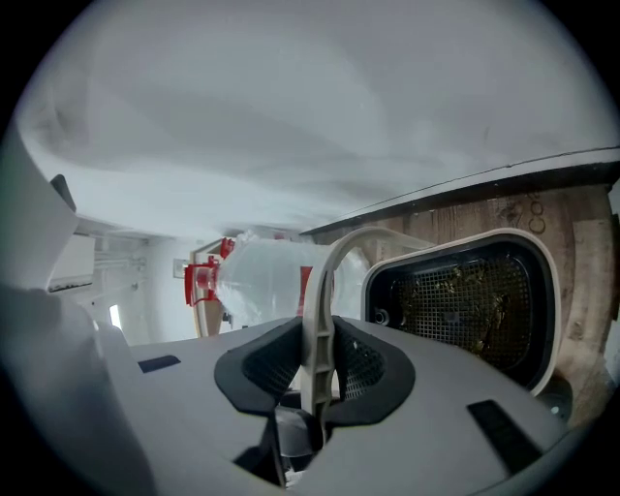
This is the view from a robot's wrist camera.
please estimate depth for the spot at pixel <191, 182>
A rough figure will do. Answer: 29 cm
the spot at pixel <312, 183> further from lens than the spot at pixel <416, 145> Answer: yes
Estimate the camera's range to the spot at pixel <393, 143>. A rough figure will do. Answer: 15 cm
